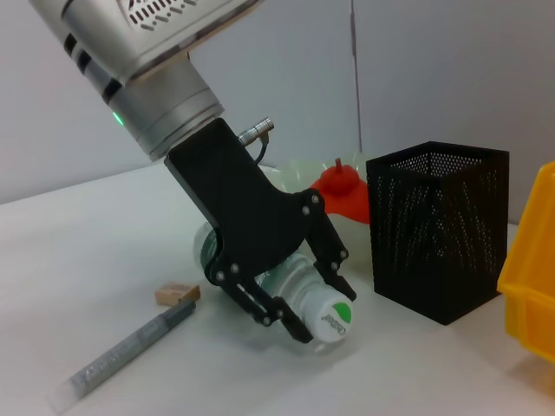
Q: Who is nearer to the camera, point 363,214 or point 35,224? Answer in JSON.
A: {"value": "point 363,214"}
Q: How far is point 363,214 from point 39,127, in millimetres? A rough figure will do. Answer in JSON.
A: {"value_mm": 579}
Q: checking depth order, point 183,16 or point 192,237 nearer the camera? Answer in JSON.
A: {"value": "point 183,16"}
Q: what's the gap in depth from point 357,84 to point 39,127
I need it in millimetres. A rough figure will do. Answer in JSON.
A: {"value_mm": 181}
Q: Distance of point 307,166 from the lens, in millimetres? A rough figure will do. Answer in JSON.
A: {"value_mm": 623}
